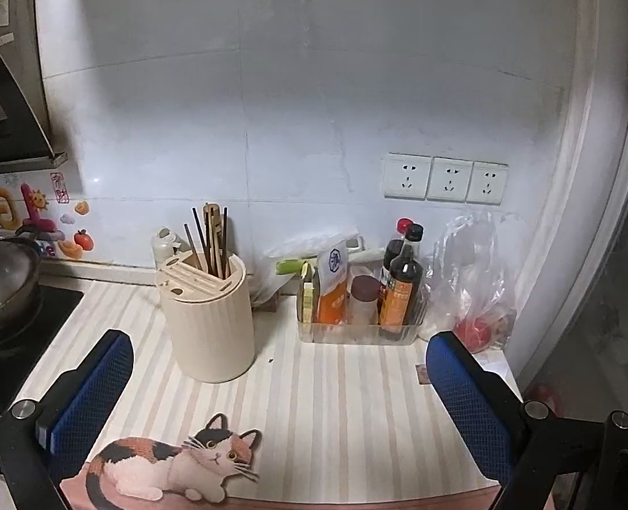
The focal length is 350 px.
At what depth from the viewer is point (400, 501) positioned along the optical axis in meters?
0.422

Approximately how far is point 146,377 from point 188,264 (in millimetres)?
235

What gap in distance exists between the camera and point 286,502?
421 mm

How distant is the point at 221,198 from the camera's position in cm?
67.9

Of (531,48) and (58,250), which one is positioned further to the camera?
(58,250)

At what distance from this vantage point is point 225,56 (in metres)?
0.519

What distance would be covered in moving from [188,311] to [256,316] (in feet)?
0.857

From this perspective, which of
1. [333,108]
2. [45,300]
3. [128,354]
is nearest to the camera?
[128,354]

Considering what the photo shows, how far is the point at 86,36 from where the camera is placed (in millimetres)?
468

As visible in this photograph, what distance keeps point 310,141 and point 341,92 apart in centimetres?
10.5

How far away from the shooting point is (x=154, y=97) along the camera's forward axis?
1.819ft

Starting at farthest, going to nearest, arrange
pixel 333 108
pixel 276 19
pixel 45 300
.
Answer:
pixel 45 300 > pixel 333 108 > pixel 276 19

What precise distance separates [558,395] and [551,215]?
0.499m

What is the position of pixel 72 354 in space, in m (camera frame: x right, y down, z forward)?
(-0.490, 0.215, 0.588)

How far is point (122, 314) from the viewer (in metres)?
0.706

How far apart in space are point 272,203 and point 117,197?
34.3 centimetres

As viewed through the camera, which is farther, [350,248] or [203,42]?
[350,248]

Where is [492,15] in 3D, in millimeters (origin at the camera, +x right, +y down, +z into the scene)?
(327, -411, 461)

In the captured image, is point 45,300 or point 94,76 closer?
point 94,76

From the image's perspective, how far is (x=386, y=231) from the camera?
72.2 centimetres

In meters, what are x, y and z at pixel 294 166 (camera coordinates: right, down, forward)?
(-0.034, -0.164, 0.642)

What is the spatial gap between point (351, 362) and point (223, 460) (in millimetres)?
299

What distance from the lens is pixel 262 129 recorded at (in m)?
0.600
